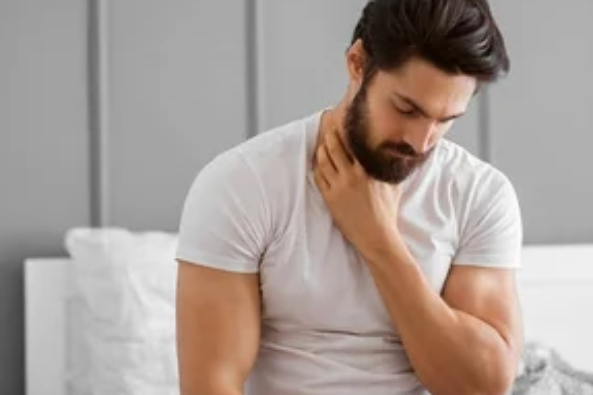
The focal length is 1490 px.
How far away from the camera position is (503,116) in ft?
13.5

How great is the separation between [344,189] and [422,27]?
0.79ft

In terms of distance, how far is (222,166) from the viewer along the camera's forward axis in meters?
2.03

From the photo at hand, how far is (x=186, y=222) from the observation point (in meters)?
2.02

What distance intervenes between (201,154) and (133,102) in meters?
0.22

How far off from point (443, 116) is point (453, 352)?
31 cm

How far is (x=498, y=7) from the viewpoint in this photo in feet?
13.5

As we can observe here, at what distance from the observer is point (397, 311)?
6.40ft

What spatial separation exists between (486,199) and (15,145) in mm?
1993

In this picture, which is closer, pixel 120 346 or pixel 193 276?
pixel 193 276

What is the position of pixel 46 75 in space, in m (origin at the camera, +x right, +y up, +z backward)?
(-0.64, 0.31, -3.85)

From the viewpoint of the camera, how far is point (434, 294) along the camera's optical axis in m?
1.96

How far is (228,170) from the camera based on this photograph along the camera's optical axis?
2015 millimetres

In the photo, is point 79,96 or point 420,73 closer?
point 420,73

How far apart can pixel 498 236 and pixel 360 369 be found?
0.27 meters

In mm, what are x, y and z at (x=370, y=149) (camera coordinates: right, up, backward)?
(99, 63, -1978)

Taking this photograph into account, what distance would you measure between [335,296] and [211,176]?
0.76 feet

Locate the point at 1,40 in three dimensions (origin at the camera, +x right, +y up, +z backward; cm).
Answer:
(-75, 40, -382)

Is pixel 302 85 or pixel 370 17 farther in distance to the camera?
pixel 302 85

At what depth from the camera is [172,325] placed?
360cm

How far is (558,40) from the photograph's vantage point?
4164mm
